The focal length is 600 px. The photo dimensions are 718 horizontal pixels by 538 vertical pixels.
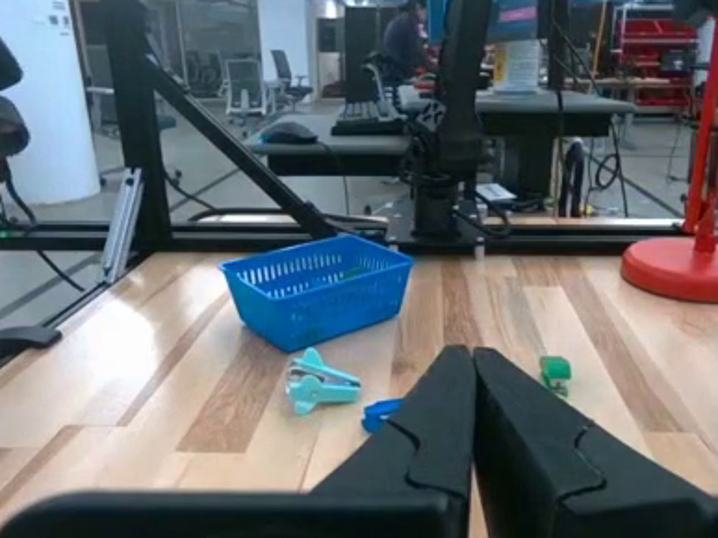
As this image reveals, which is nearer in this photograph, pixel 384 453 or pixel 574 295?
pixel 384 453

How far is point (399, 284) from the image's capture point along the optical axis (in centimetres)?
56.1

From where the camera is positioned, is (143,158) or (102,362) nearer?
(102,362)

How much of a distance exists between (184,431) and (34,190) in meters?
3.806

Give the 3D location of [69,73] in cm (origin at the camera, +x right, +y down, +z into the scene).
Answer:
(-162.3, -110.7, 357.2)

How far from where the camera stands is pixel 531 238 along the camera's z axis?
76.0 cm

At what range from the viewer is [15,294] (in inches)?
115.34

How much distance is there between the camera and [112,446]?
1.342 ft

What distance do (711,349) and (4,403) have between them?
1.850 ft

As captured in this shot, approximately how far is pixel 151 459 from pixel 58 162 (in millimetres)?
3746

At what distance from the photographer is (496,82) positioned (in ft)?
4.639

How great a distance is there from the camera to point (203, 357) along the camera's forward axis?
52.1 centimetres

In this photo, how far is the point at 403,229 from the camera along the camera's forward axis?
78.2 cm

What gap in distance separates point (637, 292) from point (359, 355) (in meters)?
0.318

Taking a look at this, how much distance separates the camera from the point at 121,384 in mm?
484

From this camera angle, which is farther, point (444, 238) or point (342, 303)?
point (444, 238)

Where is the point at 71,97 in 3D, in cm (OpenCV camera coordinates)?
(-162.6, -97.9, 360.2)

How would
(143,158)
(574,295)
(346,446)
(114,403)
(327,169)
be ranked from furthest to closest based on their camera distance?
(327,169) > (143,158) > (574,295) > (114,403) > (346,446)

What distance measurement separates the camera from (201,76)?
4.347 metres

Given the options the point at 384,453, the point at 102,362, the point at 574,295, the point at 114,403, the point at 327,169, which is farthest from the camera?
the point at 327,169

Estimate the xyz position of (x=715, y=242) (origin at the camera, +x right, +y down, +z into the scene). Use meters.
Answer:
(0.397, -0.030, 0.635)

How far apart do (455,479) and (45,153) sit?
409.9cm

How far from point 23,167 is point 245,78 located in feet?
5.007
